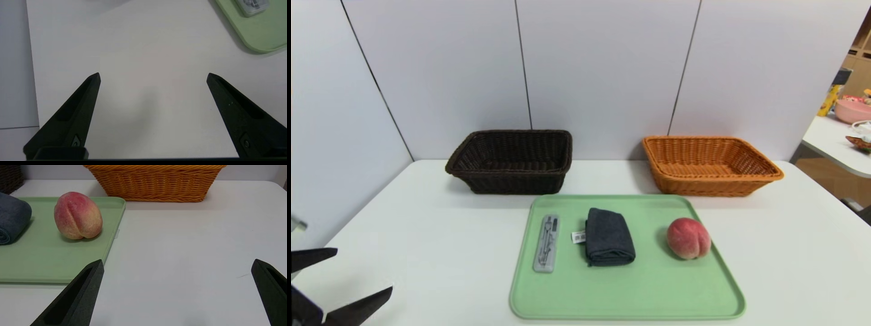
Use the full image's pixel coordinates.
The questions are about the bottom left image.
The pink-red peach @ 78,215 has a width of 6.9 cm.
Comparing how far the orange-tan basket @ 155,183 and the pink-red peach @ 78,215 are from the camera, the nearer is the pink-red peach.
